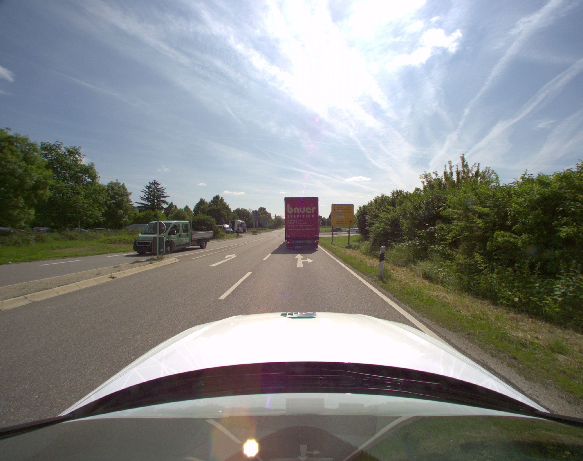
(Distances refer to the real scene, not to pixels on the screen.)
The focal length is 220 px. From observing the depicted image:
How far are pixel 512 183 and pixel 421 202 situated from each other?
621cm

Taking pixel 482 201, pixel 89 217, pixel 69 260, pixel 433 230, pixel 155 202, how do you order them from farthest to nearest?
pixel 155 202, pixel 89 217, pixel 69 260, pixel 433 230, pixel 482 201

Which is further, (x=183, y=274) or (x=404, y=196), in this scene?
(x=404, y=196)

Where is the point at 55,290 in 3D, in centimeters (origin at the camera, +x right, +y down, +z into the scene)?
(-554, 139, 505)

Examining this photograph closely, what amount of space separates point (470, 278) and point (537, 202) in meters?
2.50

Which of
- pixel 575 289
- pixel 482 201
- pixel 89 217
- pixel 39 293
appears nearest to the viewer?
pixel 575 289

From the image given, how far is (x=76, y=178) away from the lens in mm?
21433

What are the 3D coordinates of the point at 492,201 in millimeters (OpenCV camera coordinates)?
(6365, -882, 7034)

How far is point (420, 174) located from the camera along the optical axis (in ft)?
52.6

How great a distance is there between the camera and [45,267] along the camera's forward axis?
9087 millimetres

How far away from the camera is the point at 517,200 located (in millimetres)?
5961

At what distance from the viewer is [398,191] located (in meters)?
21.1

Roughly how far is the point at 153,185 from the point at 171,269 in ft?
260

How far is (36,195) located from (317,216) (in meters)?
18.9

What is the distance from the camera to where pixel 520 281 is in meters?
5.58

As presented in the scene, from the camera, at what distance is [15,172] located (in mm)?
13254

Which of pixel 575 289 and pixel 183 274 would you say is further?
pixel 183 274

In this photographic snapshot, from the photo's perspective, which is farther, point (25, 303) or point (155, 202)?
point (155, 202)

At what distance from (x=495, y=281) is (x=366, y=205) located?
1731 centimetres

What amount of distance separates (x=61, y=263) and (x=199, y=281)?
916 cm

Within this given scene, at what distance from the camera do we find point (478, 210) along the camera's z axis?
712cm

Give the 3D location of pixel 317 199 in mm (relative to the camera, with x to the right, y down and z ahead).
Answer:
(1598, -2164, 16168)

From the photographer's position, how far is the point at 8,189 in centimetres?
1332
